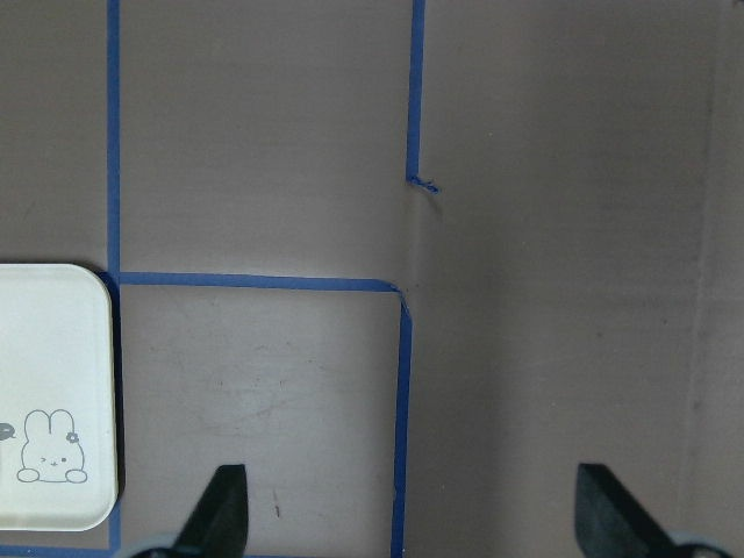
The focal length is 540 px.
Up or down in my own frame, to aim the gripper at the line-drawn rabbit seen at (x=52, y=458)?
The gripper should go down.
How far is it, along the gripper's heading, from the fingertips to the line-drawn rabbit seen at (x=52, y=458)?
276mm or so.
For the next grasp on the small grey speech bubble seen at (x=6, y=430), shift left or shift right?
My answer: left.
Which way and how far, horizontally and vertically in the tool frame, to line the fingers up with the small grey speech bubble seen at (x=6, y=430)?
Go 322mm to the left and 99mm down.
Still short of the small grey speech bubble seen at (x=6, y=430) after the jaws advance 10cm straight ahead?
yep
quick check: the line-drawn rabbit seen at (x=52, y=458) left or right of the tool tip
Left for the line-drawn rabbit seen at (x=52, y=458).
